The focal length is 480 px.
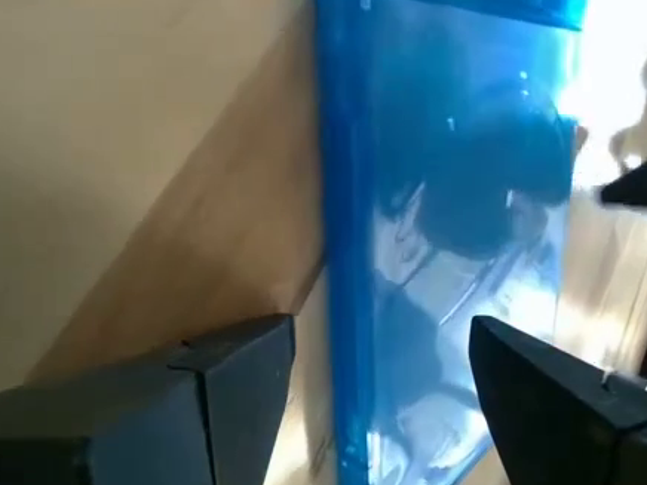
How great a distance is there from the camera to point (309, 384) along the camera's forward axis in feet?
0.397

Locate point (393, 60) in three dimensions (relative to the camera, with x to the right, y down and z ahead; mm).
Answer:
(17, -44, 117)

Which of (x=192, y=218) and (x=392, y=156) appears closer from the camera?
(x=192, y=218)

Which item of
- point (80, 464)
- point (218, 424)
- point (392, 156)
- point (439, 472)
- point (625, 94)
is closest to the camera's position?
point (80, 464)

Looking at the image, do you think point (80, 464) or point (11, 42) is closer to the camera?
point (80, 464)

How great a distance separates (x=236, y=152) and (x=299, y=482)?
0.087 meters

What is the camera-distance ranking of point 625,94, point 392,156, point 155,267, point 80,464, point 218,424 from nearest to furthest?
point 80,464 → point 218,424 → point 155,267 → point 392,156 → point 625,94

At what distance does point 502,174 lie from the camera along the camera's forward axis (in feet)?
0.557

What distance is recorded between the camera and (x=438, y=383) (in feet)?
0.533

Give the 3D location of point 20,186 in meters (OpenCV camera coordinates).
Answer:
(-0.044, -0.008, 0.070)

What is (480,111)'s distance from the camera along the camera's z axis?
150mm

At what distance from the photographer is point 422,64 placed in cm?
12.5

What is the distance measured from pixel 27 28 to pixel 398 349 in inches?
4.52

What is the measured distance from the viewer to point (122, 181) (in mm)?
80

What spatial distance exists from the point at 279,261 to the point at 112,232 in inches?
1.47

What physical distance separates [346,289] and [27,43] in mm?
81

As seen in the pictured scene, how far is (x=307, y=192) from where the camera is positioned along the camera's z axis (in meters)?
0.110

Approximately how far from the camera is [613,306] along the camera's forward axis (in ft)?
1.138

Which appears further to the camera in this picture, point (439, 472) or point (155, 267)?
point (439, 472)

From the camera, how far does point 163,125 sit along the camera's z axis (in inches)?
3.28

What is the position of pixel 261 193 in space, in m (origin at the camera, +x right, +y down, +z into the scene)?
(-0.013, -0.010, 0.101)

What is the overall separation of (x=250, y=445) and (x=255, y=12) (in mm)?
77
